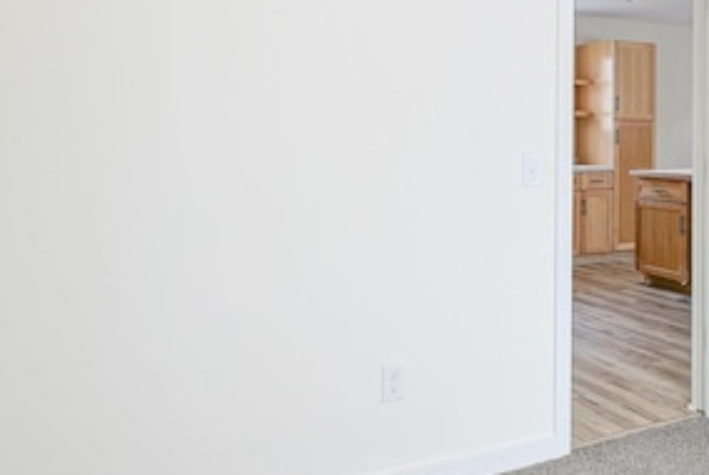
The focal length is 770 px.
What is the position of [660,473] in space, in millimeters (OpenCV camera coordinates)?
(1083, 833, 2705)

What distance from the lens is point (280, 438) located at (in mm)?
2575

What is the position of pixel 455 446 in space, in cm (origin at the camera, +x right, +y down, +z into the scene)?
(37, 71, 279)

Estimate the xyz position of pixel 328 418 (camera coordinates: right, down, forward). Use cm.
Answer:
(-6, 56, 262)

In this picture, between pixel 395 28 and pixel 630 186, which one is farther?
pixel 630 186

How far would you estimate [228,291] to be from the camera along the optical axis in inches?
96.9

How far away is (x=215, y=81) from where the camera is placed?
2350 mm

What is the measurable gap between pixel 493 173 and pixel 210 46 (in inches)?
40.5

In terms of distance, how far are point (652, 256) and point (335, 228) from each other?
404 cm

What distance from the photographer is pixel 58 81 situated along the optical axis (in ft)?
7.31

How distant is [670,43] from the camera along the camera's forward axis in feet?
26.2

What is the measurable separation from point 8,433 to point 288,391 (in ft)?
2.35

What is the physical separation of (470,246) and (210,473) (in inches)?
41.0

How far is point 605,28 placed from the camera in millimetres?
7774

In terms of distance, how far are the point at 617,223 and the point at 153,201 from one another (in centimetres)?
620

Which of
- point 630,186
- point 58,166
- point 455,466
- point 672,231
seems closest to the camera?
point 58,166

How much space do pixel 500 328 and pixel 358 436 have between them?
1.96ft

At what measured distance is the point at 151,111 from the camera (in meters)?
2.31

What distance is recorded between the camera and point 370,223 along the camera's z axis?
257 cm

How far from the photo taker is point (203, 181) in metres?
2.39

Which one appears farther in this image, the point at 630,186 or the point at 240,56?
the point at 630,186

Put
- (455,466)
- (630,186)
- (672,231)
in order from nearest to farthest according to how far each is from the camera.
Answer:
1. (455,466)
2. (672,231)
3. (630,186)
